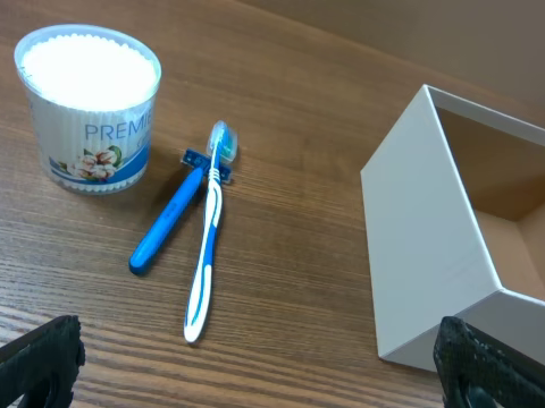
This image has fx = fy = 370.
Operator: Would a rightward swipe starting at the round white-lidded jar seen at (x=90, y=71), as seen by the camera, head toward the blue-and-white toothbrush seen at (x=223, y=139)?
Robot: yes
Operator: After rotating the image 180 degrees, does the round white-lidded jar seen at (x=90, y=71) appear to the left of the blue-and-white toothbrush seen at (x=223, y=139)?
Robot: no
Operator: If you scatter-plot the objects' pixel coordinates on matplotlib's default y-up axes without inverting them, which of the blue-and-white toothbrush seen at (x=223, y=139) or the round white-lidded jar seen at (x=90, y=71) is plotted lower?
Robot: the round white-lidded jar
